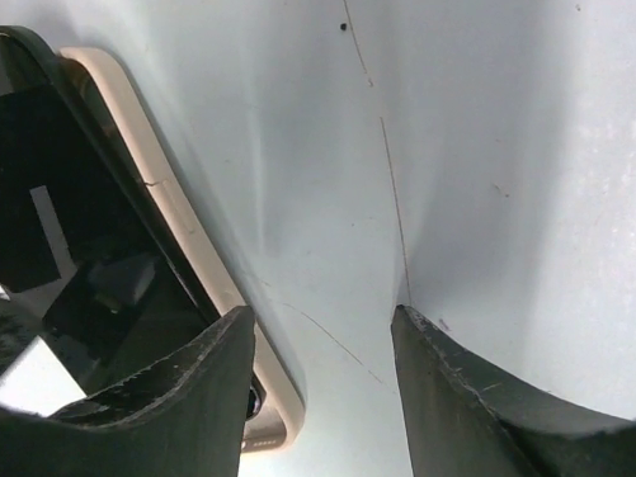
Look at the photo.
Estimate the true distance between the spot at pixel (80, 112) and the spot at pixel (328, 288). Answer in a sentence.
The distance separating the spot at pixel (80, 112) and the spot at pixel (328, 288) is roughly 94 millimetres.
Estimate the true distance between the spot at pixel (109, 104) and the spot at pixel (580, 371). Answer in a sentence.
The distance separating the spot at pixel (109, 104) and the spot at pixel (580, 371) is roughly 164 millimetres.
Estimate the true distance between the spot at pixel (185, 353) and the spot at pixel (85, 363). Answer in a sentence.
The distance separating the spot at pixel (185, 353) and the spot at pixel (85, 363) is roughly 118 millimetres.
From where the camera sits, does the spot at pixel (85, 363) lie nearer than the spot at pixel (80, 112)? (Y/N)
N
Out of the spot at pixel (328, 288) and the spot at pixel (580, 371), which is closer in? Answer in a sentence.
Measured from the camera, the closer of the spot at pixel (328, 288) and the spot at pixel (580, 371) is the spot at pixel (580, 371).
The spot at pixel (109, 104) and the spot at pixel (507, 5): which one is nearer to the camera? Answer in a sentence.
Between the spot at pixel (109, 104) and the spot at pixel (507, 5), the one more in the foreground is the spot at pixel (507, 5).
